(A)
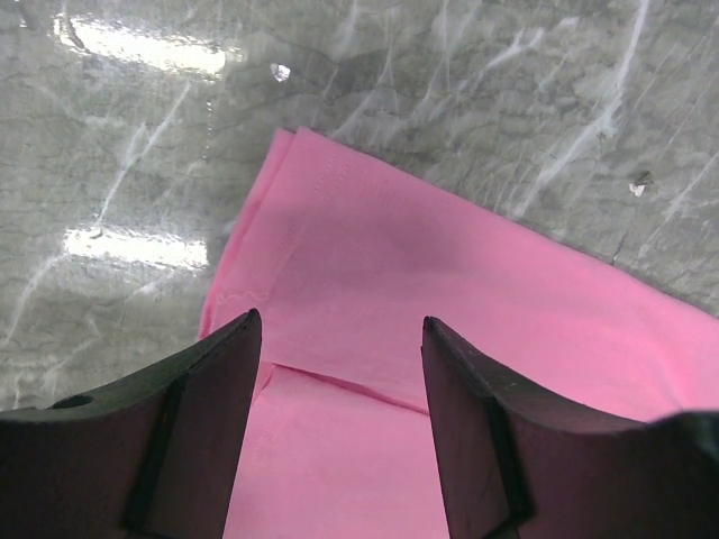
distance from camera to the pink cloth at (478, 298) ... 8.6 in
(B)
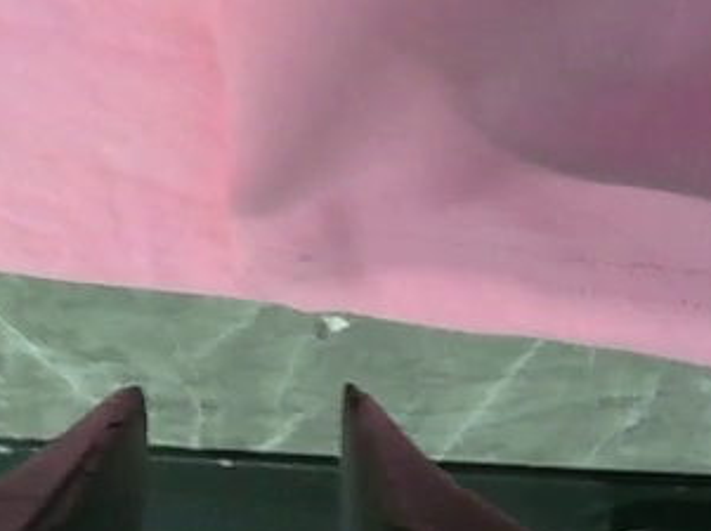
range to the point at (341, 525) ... 12.5 in
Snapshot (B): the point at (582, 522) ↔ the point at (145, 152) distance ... 7.5 in
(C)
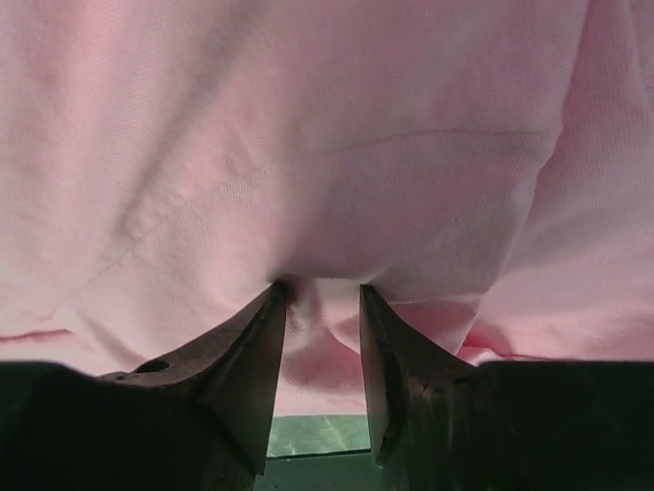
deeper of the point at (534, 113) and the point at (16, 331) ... The point at (16, 331)
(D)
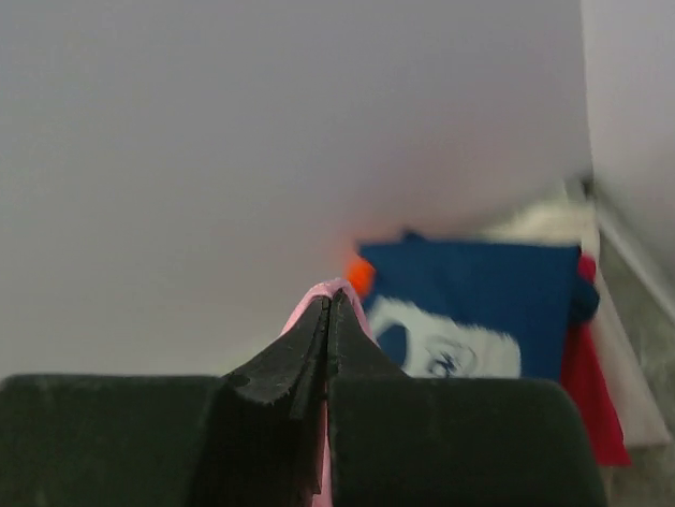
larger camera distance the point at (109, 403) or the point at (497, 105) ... The point at (497, 105)
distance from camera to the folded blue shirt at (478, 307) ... 15.5 in
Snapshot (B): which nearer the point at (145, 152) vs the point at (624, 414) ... The point at (145, 152)
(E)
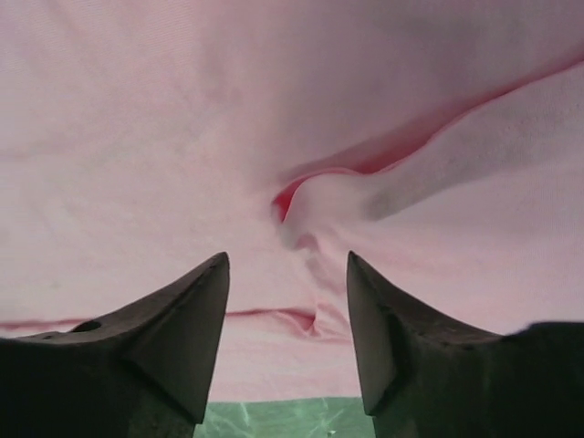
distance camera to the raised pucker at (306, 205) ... 6.6 in
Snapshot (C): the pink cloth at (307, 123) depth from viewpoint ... 3.9 in
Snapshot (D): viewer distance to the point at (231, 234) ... 18.2 in
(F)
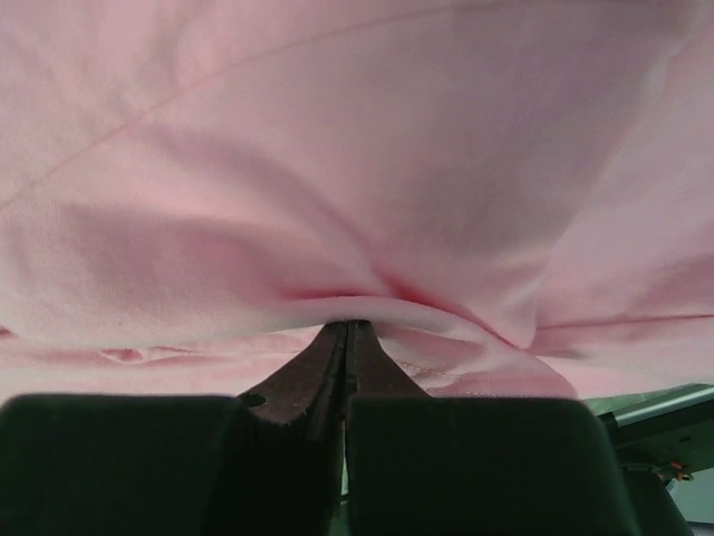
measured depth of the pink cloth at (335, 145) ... 4.5 in
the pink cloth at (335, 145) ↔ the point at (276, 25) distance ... 1.2 in
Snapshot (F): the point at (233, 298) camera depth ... 5.1 in
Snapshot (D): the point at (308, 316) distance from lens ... 4.7 in
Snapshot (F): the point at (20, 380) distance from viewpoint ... 6.4 in
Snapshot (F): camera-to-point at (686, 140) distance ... 4.8 in
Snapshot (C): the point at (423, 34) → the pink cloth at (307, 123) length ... 1.3 in
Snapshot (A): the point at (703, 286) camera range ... 9.7 in
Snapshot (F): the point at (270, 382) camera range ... 3.4 in
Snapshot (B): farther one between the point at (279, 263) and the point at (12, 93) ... The point at (279, 263)
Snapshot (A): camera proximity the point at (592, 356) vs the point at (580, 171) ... The point at (580, 171)
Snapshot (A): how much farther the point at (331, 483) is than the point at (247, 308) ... 1.9 in
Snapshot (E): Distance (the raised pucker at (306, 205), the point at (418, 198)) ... 2.0 in
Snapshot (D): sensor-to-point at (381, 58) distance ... 13.4 in
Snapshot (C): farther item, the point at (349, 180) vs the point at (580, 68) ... The point at (349, 180)
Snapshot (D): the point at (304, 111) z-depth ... 14.4 in
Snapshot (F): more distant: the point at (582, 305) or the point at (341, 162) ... The point at (582, 305)
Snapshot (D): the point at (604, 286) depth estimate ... 18.3 in
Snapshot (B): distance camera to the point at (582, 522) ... 11.5 in
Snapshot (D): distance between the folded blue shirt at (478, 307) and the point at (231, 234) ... 10.5 in
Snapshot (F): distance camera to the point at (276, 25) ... 3.7 in
